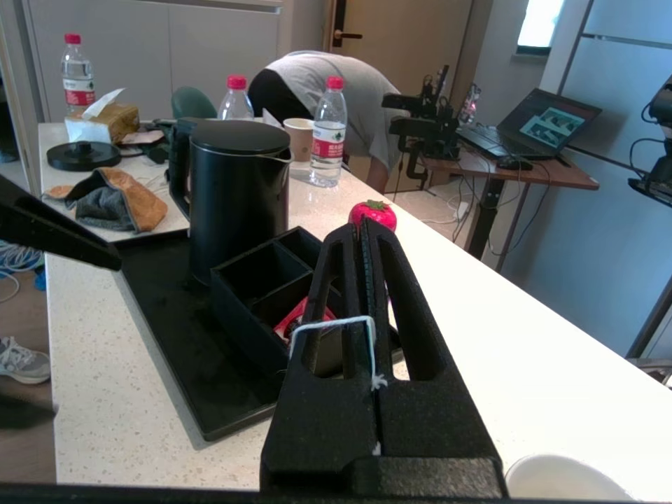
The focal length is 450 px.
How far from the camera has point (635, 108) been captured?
145.6 cm

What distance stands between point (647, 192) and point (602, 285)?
48.8cm

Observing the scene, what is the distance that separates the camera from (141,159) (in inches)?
36.76

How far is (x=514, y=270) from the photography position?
6.296ft

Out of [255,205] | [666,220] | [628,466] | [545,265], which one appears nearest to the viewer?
[628,466]

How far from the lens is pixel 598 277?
159.5 cm

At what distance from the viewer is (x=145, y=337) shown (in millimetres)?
479

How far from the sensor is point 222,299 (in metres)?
0.488

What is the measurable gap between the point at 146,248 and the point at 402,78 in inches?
98.01

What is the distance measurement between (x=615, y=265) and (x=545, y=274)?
282mm

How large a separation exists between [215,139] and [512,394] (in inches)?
16.75

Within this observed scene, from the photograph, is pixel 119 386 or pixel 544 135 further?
pixel 544 135

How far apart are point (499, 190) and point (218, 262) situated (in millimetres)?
1235

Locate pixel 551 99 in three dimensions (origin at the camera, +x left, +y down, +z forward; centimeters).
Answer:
(-75.2, -53.3, 158.3)

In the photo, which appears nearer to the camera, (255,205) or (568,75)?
(255,205)

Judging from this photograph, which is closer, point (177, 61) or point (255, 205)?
point (255, 205)

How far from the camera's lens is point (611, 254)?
5.061 ft

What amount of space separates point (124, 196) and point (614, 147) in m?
1.526

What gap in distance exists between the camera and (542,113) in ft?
5.156

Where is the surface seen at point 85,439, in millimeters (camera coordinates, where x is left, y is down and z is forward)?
(209, 157, 364)

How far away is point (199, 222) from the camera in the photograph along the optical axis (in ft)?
1.778

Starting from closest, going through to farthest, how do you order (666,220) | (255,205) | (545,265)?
(255,205) → (666,220) → (545,265)

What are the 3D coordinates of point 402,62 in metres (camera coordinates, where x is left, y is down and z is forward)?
(-0.396, -1.151, 2.728)
